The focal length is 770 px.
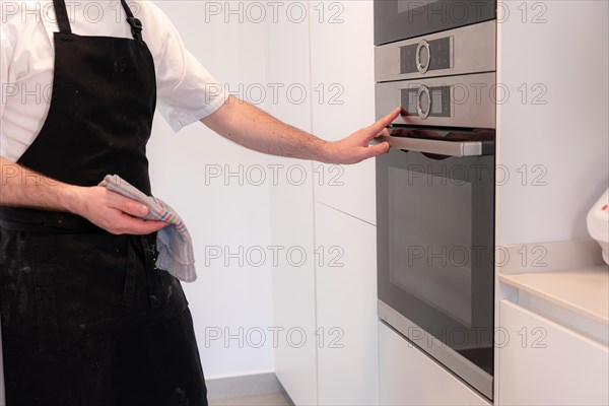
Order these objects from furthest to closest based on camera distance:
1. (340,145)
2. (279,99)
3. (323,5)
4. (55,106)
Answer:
(279,99) → (323,5) → (340,145) → (55,106)

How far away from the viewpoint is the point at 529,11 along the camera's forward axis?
131 cm

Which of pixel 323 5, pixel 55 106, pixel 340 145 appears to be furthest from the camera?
pixel 323 5

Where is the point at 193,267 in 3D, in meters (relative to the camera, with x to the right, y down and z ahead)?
(-0.19, 0.11, 1.32)

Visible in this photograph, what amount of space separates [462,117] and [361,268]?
0.67m

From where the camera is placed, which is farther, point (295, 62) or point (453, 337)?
point (295, 62)

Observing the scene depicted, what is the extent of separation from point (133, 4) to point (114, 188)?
1.72 ft

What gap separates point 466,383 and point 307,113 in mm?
1147

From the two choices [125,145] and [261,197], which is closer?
[125,145]

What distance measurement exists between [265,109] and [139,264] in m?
1.55

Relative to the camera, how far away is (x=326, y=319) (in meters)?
2.30

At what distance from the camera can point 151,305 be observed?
4.59 feet

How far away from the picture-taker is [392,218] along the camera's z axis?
1.76 m

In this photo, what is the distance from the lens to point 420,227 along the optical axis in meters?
1.62

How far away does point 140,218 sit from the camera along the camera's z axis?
1184 millimetres

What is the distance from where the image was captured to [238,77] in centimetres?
282

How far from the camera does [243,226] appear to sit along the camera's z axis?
2.90 metres

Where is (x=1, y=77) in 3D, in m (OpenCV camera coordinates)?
(-0.50, -0.21, 1.28)

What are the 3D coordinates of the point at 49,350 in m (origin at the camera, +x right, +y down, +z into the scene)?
(-0.44, 0.25, 1.33)

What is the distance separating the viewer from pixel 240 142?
172cm

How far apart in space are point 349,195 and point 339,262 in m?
0.22

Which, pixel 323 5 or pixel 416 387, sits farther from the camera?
pixel 323 5

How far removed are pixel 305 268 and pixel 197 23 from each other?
38.5 inches
